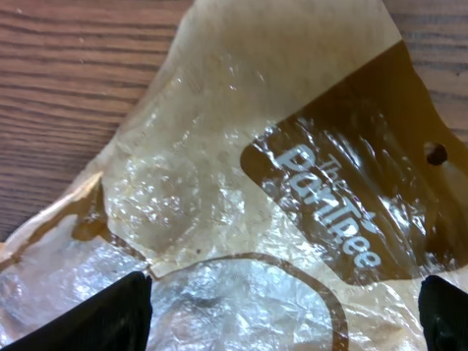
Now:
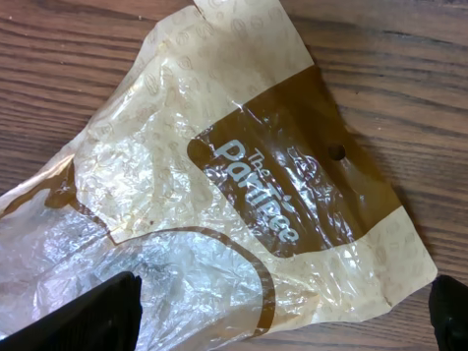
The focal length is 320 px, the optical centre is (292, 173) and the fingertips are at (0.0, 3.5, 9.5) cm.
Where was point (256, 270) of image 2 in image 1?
[324, 301]
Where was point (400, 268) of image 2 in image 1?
out of view
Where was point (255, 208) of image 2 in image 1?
[325, 229]
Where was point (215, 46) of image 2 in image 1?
[274, 23]
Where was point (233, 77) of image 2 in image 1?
[301, 62]
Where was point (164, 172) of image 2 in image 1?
[213, 190]
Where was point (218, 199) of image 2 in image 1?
[278, 219]
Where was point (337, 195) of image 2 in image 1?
[438, 210]
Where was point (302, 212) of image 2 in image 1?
[388, 232]
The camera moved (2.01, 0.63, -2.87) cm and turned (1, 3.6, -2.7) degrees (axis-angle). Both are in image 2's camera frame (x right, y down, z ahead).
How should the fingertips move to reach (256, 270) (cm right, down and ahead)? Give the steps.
In image 1: (324, 301)
Lens distortion: small
Without the rotation = (324, 301) rotated by (-1, -3.6, 2.7) degrees = (298, 308)
Parallax in x = 298 - 256 = 42 px
Pixels from centre = 298 - 292 = 6 px
Depth = (focal length × move right - pixels from centre × move ahead) / parallax = (320 × 2.01 - 6 × (-2.87)) / 42 = (643.2 - (-17.22)) / 42 = 660.42 / 42 = 15.7 cm
Right of the camera = (x - centre x) × depth / focal length = (256 - 292) × 15.7 / 320 = -1.8 cm
Down from the camera = (y - centre y) × depth / focal length = (270 - 173) × 15.7 / 320 = 4.8 cm
From the fingertips = (right, down, depth) - fingertips = (-1.8, 4.8, 15.7) - (0.0, 3.5, 9.5) = (-1.8, 1.3, 6.2) cm
If I closed now, would that point be between the fingertips? no
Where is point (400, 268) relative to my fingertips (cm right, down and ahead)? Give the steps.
In image 1: out of view, so can't triangulate
Depth by eye ≈ 14.4 cm
Right of the camera = (x - centre x) × depth / focal length = (400 - 292) × 14.4 / 320 = 4.9 cm
Down from the camera = (y - centre y) × depth / focal length = (268 - 173) × 14.4 / 320 = 4.3 cm
From the fingertips = (right, down, depth) - fingertips = (4.9, 4.3, 14.4) - (0.0, 3.5, 9.5) = (4.9, 0.8, 4.9) cm
If I closed now, would that point be between the fingertips? no
